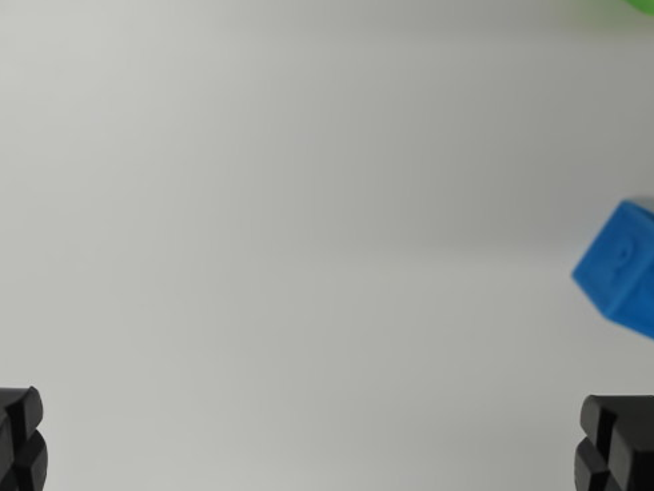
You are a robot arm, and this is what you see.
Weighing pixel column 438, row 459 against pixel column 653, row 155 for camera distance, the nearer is pixel column 653, row 155.
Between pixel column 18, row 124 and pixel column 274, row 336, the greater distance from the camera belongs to pixel column 274, row 336.
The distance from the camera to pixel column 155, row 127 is 363 millimeters.
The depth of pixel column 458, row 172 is 378 millimeters.
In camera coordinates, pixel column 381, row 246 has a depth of 394 millimeters.
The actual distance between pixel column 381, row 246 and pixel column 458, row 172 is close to 61 millimeters.
